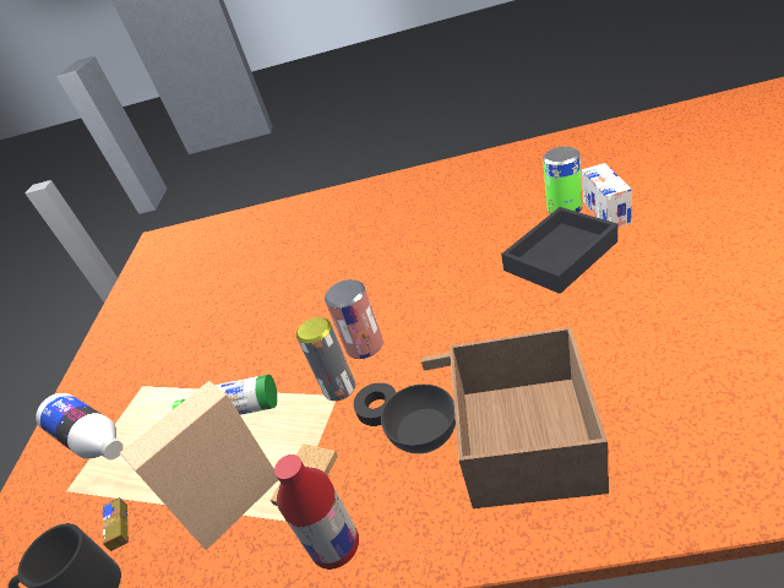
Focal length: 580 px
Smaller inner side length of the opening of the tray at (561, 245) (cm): 10.4 centimeters
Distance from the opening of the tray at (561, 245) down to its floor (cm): 2.9 centimeters
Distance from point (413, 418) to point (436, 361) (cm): 10.4 centimeters
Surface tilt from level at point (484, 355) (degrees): 90°
